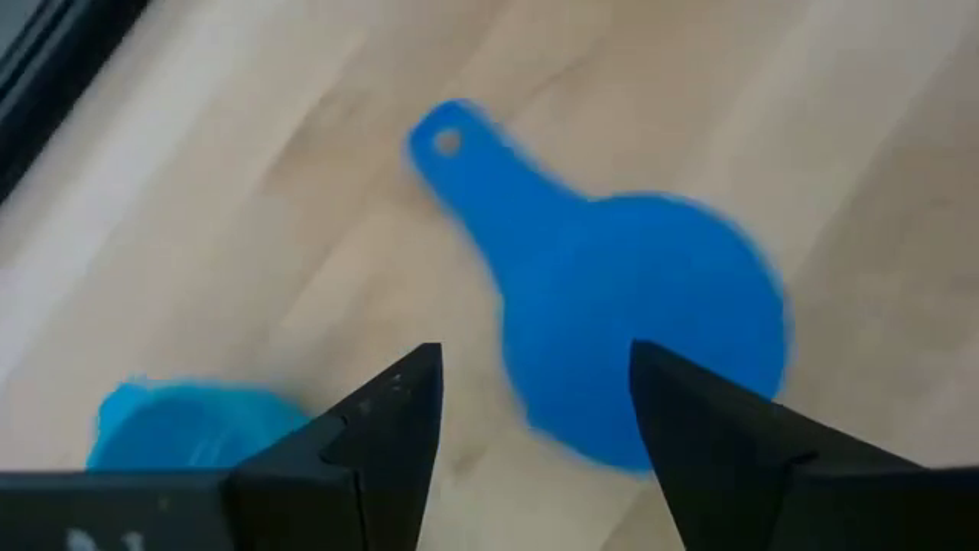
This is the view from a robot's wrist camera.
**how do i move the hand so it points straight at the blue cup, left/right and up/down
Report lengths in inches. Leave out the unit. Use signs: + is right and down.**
[-4.4, 1.6]

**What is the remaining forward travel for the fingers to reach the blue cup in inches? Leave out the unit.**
1.3

